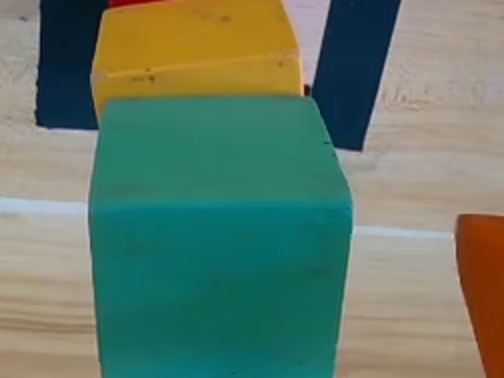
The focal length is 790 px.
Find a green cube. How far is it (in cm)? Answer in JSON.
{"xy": [219, 203], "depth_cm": 11.8}
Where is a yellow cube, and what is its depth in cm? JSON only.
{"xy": [227, 43], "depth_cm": 15.4}
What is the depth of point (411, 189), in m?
0.255
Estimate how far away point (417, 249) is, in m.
0.268
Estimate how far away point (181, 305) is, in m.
0.125
